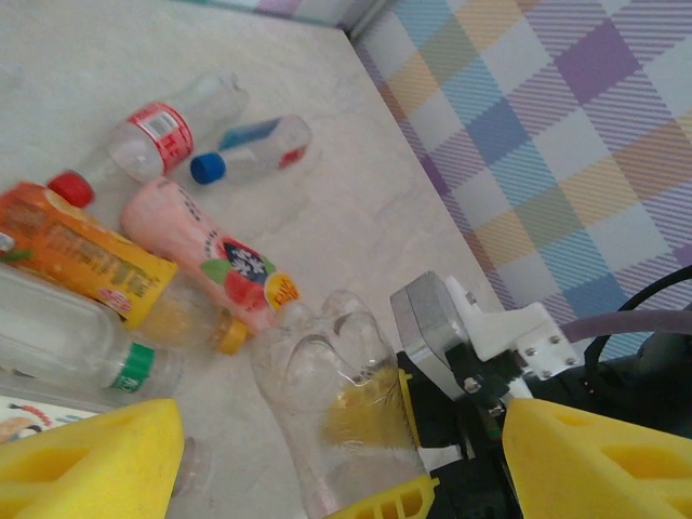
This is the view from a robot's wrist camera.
Suppose two grippers wait at opposite side edges of the image. Which one, right or left, has the longer reach to the pink bottle at pixel [162, 218]?
Answer: right
If the pink bottle at pixel [162, 218] is the target, which direction of camera turn would correct the aim, left or right?
Answer: left
In the camera's view, which direction should the gripper travel to reach the red cap at pixel [68, 184], left or right?
Answer: left
